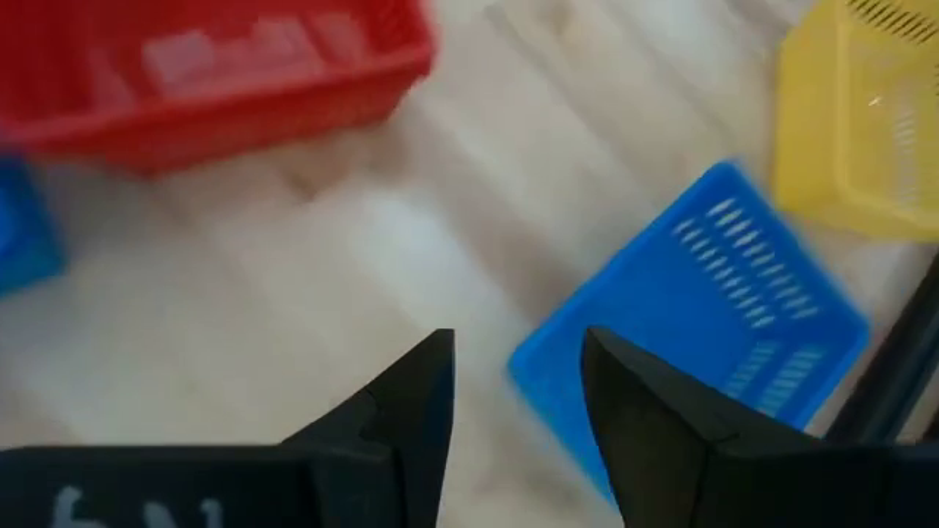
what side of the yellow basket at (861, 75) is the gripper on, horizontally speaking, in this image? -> left
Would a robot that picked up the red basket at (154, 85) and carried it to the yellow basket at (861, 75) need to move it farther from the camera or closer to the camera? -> farther
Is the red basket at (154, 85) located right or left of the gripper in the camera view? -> left
